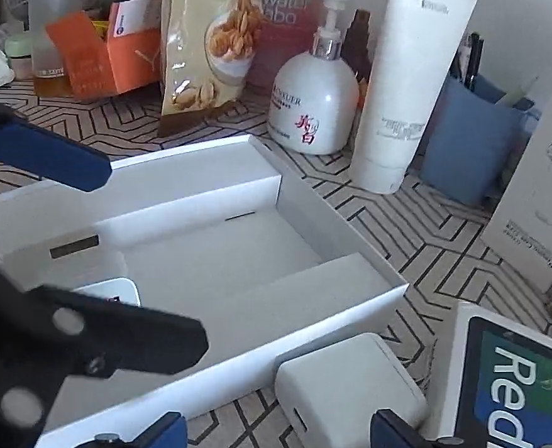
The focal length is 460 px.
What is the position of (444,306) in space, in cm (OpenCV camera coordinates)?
(11.1, 5.2, 29.2)

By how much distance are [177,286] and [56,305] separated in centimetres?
17.9

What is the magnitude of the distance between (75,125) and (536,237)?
406 mm

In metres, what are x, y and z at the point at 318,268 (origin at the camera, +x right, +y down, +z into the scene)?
(0.023, 0.024, 0.253)

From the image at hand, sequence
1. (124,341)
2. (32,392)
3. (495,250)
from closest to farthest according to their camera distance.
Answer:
(32,392), (124,341), (495,250)

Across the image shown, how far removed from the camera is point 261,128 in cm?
44.5

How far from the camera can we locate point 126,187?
28.6 centimetres

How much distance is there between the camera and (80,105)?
44.6cm

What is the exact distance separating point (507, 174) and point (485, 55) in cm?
11.5

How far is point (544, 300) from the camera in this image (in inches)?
12.45

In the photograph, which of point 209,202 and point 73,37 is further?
point 73,37

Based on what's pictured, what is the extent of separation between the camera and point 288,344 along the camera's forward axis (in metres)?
0.208

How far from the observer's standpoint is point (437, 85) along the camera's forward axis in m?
0.336

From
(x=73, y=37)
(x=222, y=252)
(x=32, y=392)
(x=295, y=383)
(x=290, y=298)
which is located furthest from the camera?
(x=73, y=37)

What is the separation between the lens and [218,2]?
35.3cm

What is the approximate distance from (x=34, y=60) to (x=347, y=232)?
1.283ft

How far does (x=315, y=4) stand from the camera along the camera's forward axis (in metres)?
0.436

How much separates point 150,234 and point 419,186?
0.242 meters

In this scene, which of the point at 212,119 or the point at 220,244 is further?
the point at 212,119

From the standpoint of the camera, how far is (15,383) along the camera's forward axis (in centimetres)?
6.9

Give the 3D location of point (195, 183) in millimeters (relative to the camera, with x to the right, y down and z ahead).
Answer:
(-51, -27, 299)

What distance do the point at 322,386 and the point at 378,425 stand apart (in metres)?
0.082

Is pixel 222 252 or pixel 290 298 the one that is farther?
pixel 222 252
